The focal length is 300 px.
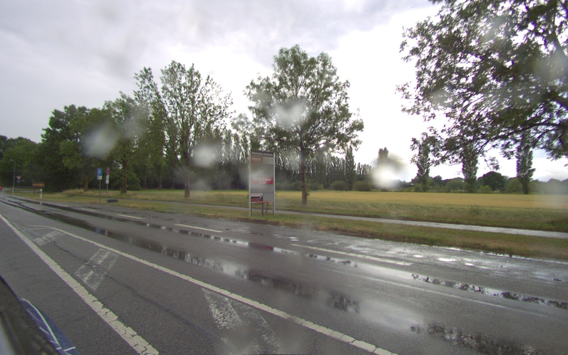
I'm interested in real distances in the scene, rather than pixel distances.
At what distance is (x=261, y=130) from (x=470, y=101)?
39.0 feet

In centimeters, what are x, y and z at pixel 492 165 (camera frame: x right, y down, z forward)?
(1089, -54, 1513)

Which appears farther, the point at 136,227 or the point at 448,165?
the point at 448,165

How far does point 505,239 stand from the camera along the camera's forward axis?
9.26 metres

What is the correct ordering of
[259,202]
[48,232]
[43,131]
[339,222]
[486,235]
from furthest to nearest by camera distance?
1. [43,131]
2. [259,202]
3. [339,222]
4. [486,235]
5. [48,232]

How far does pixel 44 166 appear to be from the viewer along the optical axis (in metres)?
55.0

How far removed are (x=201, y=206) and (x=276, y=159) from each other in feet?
35.6

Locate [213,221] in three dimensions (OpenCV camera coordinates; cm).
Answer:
(-307, 204, 1373)

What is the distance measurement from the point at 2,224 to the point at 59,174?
2073 inches

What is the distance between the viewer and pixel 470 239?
367 inches

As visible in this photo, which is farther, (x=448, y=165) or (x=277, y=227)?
(x=448, y=165)

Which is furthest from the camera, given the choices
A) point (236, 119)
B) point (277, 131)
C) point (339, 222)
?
point (236, 119)

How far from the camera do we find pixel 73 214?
50.5 feet

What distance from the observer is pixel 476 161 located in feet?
53.5

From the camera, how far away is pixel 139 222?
1244 cm

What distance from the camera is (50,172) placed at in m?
53.0

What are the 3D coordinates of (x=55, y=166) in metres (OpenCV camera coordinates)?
(-38.29, -1.68, 50.47)

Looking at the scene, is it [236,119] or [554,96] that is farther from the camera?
[236,119]

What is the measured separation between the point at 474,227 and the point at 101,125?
4269 cm

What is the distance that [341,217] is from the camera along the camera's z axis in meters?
14.2

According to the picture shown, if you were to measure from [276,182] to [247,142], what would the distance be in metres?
6.13

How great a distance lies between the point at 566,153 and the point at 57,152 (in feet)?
185

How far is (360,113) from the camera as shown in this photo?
21.5 metres
